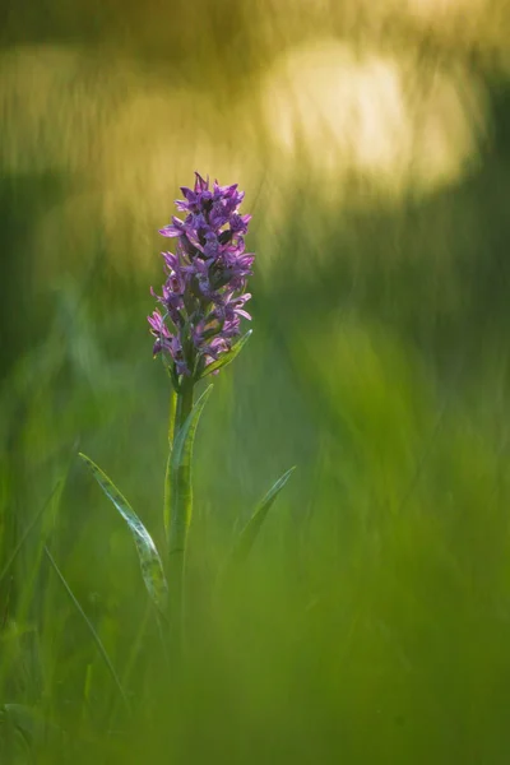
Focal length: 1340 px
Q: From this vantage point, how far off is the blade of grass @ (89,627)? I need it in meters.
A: Approximately 0.48 meters
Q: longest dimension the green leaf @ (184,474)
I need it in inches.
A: Approximately 3 inches
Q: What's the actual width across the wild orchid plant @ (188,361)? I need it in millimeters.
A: Approximately 76 millimeters
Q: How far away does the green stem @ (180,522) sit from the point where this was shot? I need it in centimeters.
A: Approximately 55 centimeters
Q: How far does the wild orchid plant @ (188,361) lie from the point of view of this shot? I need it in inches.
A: Approximately 22 inches
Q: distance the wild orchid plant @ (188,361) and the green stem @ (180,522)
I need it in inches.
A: Approximately 3 inches
